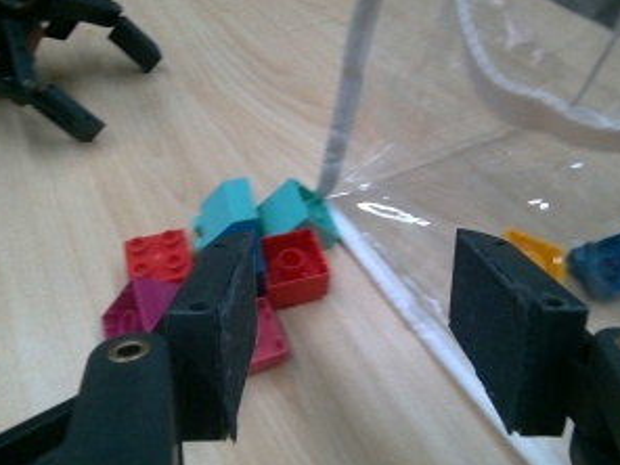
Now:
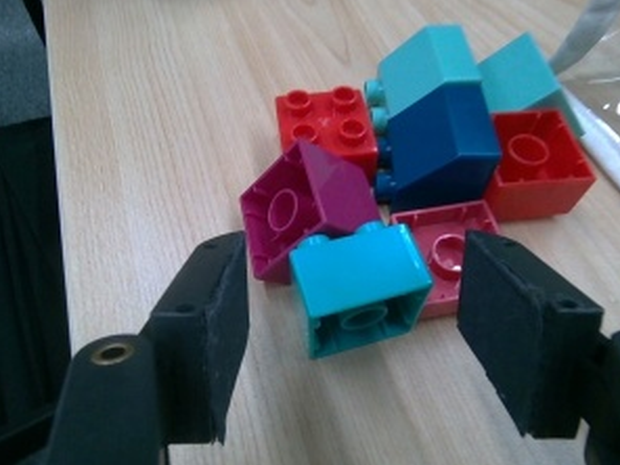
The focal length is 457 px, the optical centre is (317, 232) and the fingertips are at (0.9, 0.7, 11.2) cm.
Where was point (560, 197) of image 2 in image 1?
[314, 287]
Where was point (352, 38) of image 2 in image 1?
[189, 181]
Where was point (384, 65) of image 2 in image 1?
[204, 206]
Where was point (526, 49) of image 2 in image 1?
[288, 191]
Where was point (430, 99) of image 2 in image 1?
[225, 233]
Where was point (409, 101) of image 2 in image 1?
[215, 234]
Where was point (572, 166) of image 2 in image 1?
[318, 266]
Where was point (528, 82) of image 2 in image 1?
[290, 213]
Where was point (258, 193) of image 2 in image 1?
[112, 314]
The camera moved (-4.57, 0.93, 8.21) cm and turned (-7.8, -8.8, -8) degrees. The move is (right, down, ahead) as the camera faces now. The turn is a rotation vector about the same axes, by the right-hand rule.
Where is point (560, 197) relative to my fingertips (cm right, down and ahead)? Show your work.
Match in image 1: (314, 287)
Lens distortion: small
With the camera's turn undone = (314, 287) rotated by (7.8, 8.8, 8) degrees = (381, 229)
Parallax in x = 381 - 560 = -179 px
Pixels from centre = 381 - 317 = 64 px
Depth = (focal length * move right - pixels from centre * move ahead) / parallax = (457 * (-4.57) - 64 * 8.21) / (-179) = (-2088.49 - 525.44) / (-179) = -2613.93 / (-179) = 14.6 cm
Right of the camera = (x - centre x) * depth / focal length = (560 - 317) * 14.6 / 457 = 7.8 cm
Down from the camera = (y - centre y) * depth / focal length = (197 - 232) * 14.6 / 457 = -1.1 cm
From the fingertips = (right, down, depth) - fingertips = (7.8, -1.1, 14.6) - (0.9, 0.7, 11.2) = (6.9, -1.8, 3.4) cm
Between the fingers? no
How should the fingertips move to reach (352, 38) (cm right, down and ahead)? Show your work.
Match in image 1: (189, 181)
Lens distortion: small
With the camera's turn undone = (189, 181) rotated by (7.8, 8.8, 8) degrees = (272, 107)
Parallax in x = 272 - 352 = -80 px
Pixels from centre = 272 - 317 = -45 px
Depth = (focal length * move right - pixels from centre * move ahead) / parallax = (457 * (-4.57) - (-45) * 8.21) / (-80) = (-2088.49 - (-369.45)) / (-80) = -1719.04 / (-80) = 21.5 cm
Right of the camera = (x - centre x) * depth / focal length = (352 - 317) * 21.5 / 457 = 1.6 cm
Down from the camera = (y - centre y) * depth / focal length = (38 - 232) * 21.5 / 457 = -9.1 cm
From the fingertips = (right, down, depth) - fingertips = (1.6, -9.1, 21.5) - (0.9, 0.7, 11.2) = (0.7, -9.8, 10.3) cm
Between the fingers? no
